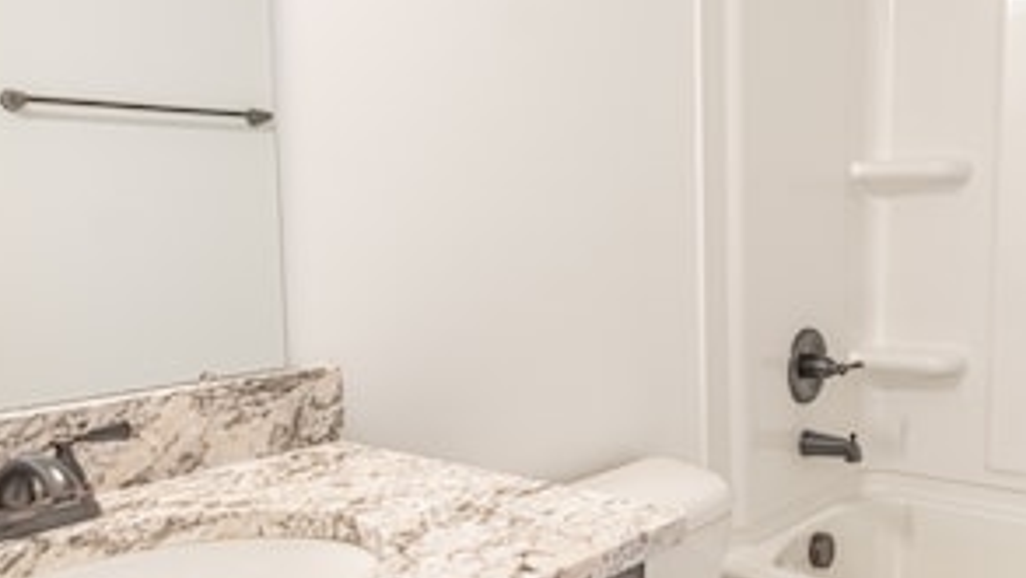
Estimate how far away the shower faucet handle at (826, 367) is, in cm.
214.6
